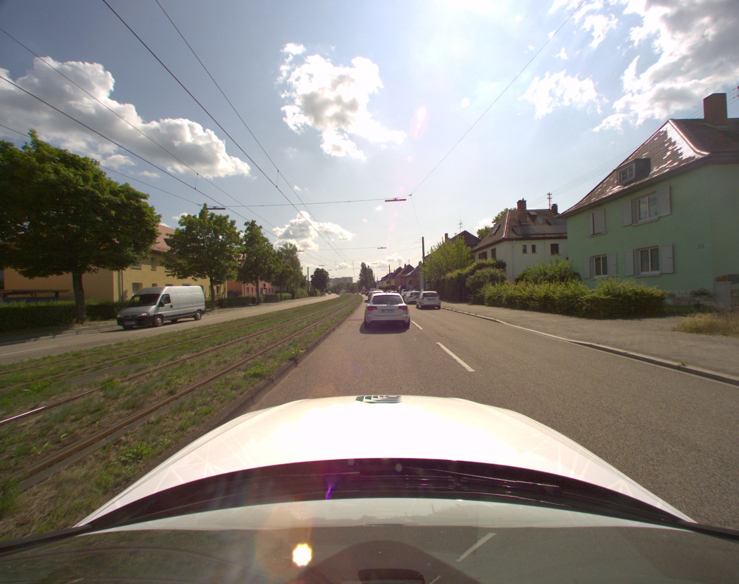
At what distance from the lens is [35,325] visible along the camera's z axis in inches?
643

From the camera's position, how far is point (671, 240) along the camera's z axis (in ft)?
46.9

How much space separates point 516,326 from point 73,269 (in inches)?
941

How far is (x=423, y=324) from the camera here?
1256 cm

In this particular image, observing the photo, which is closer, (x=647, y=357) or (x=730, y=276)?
(x=647, y=357)

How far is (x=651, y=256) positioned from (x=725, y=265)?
3.00 metres

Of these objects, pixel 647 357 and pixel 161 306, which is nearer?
pixel 647 357

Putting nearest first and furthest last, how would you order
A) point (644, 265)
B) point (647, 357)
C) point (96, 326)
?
point (647, 357)
point (644, 265)
point (96, 326)

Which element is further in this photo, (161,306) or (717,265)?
(161,306)

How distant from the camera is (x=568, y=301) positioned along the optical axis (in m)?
13.7

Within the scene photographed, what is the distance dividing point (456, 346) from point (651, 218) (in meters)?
16.3

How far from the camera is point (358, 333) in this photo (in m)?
10.1

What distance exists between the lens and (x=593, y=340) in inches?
309

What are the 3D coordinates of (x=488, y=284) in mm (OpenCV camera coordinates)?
(10529, -517, 25582)

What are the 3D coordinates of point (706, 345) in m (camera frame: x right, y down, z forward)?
(7.78, 1.27, 6.48)

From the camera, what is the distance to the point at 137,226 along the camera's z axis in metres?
17.0

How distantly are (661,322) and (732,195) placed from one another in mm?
8439

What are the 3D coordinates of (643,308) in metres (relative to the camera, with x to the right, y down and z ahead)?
(11.99, 0.78, 12.35)

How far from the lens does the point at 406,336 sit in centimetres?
960

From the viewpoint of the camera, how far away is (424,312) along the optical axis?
61.5 feet

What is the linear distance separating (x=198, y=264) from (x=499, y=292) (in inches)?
1292

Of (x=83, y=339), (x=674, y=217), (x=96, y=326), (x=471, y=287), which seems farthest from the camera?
(x=471, y=287)

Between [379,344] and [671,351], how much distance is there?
6.72m
